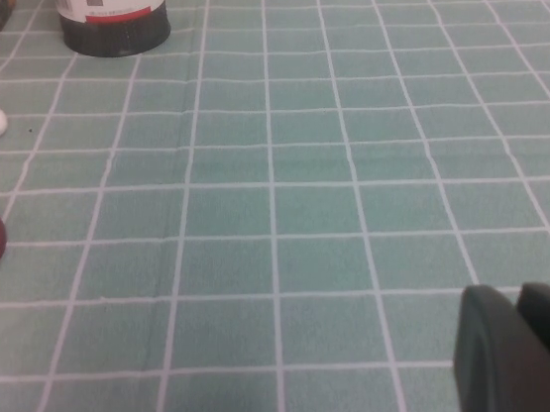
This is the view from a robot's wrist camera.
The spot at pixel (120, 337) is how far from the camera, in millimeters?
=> roughly 266 mm
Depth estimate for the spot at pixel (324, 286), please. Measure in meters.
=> roughly 0.291 m
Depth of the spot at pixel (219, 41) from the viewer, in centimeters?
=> roughly 47.8 cm
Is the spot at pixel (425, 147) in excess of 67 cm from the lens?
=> no
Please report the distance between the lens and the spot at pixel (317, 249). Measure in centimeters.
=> roughly 31.0 cm
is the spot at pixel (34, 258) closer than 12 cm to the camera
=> no
